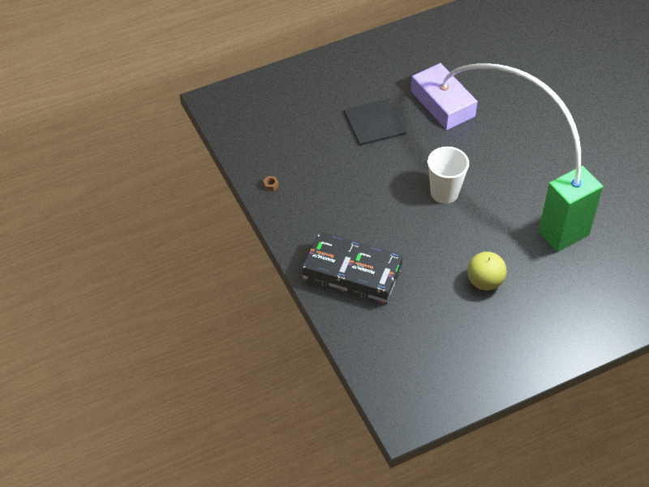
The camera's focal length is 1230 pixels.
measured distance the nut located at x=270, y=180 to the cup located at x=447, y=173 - 0.34 m.
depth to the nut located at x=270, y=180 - 2.35 m.
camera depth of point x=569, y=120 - 2.10 m.
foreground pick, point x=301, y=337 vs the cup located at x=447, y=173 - The cup located at x=447, y=173.
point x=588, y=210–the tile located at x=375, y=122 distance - 0.48 m.
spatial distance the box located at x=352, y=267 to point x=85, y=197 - 1.24 m.
